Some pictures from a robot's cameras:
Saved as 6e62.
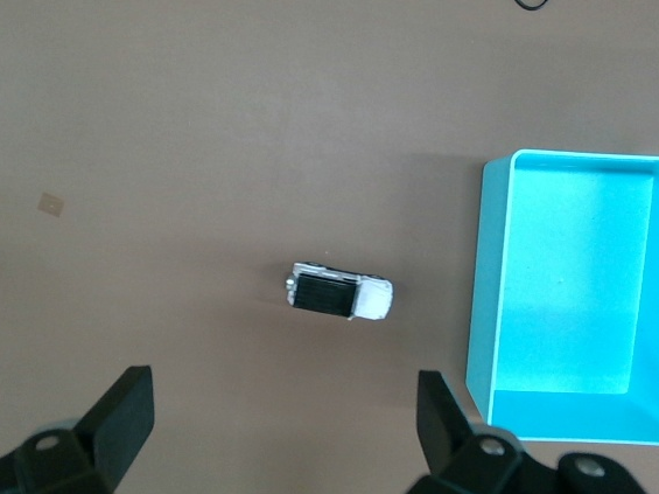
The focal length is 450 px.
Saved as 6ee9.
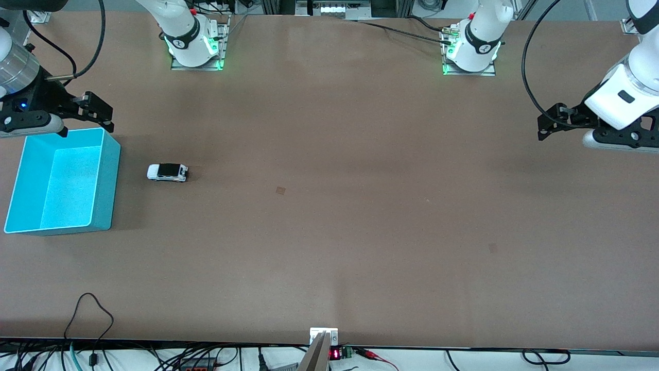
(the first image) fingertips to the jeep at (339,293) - 36.0 cm
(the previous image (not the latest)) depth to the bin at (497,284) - 49.4 cm
